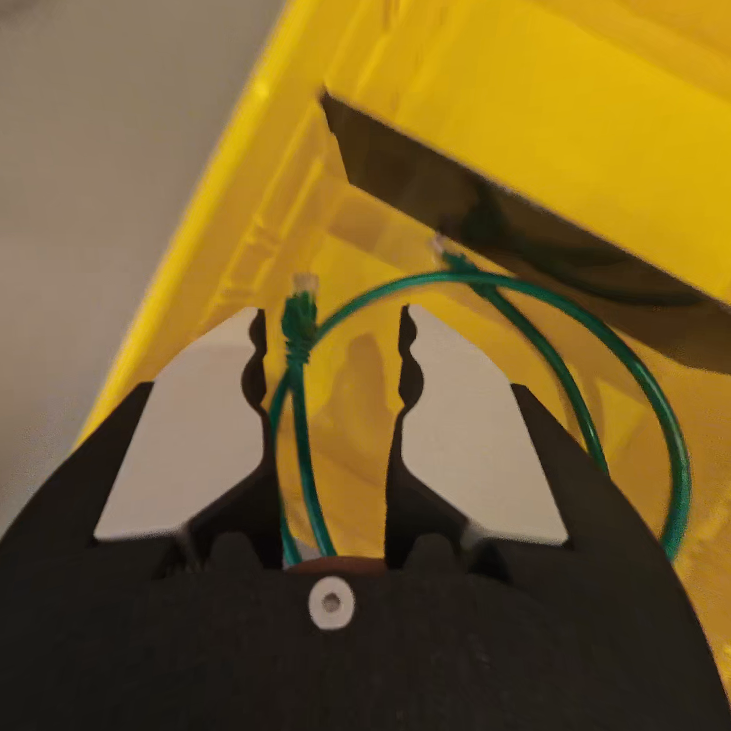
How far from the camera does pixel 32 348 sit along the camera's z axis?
0.205 m

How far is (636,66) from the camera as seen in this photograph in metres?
0.181

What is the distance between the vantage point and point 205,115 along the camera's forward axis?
187 mm

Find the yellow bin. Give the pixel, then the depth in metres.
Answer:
(571, 55), 0.180 metres

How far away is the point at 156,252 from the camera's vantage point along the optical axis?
0.197m

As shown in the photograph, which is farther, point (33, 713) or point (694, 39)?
point (694, 39)

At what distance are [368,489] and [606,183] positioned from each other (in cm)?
19.2

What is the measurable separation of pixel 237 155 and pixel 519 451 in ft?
0.318

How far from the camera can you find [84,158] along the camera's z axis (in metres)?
0.190

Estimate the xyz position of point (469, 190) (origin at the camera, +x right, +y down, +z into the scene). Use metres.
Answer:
(0.034, -0.059, 0.127)

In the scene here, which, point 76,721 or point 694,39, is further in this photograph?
point 694,39

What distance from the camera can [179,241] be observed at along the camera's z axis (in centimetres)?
9.7

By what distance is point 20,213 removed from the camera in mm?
194

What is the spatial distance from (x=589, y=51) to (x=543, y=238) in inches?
4.81

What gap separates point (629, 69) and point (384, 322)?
165 millimetres

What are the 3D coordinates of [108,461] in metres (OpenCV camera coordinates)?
(-0.049, 0.018, 0.070)

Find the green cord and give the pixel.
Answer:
(650, 376)

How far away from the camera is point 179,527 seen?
61 millimetres

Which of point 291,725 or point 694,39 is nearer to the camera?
point 291,725
